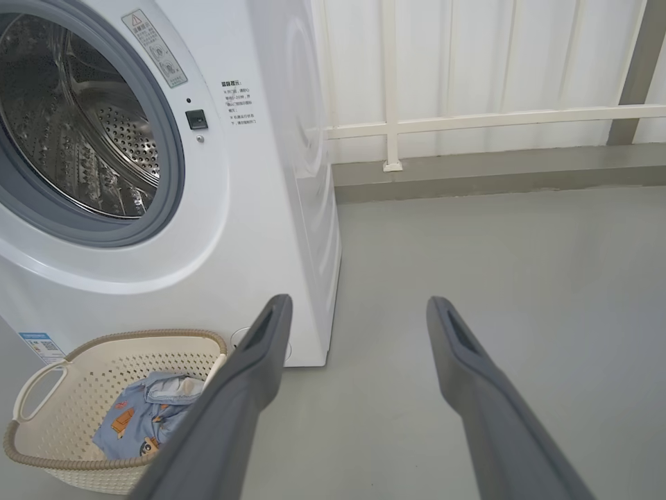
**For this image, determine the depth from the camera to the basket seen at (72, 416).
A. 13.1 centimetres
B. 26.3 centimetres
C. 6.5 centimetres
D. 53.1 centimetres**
D.

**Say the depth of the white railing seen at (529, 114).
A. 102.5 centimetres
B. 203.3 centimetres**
A.

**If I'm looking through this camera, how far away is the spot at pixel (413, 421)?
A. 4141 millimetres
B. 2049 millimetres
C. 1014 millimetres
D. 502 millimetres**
D.

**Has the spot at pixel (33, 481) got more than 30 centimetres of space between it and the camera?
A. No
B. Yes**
B.

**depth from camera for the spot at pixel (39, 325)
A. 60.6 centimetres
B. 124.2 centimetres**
A.

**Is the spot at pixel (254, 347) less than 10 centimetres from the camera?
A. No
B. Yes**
B.

